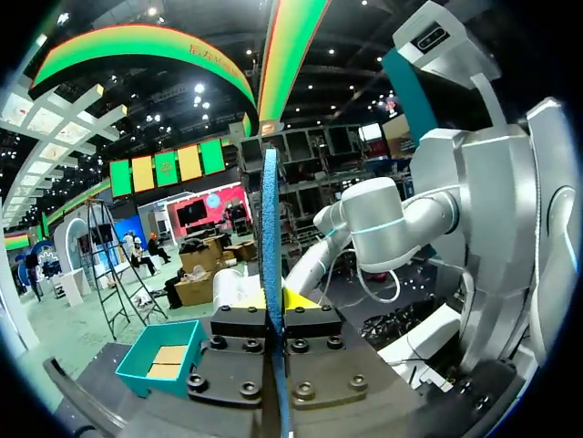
(1) Can you tell me whether the point at (296, 261) or the point at (242, 102) is closer to the camera?
Solution: point at (296, 261)
(2) Along the viewing direction, how far away is the point at (373, 185) (m)? Number only.
Solution: 0.31
(3) Which sits further from the lens, the point at (360, 149) or the point at (228, 174)?
Solution: point at (228, 174)
(4) What's the camera's distance to the point at (338, 94) (m)? Number only.
Solution: 6.12
(5) Camera-to-point at (156, 171) range (m)? Number only.
Solution: 6.12
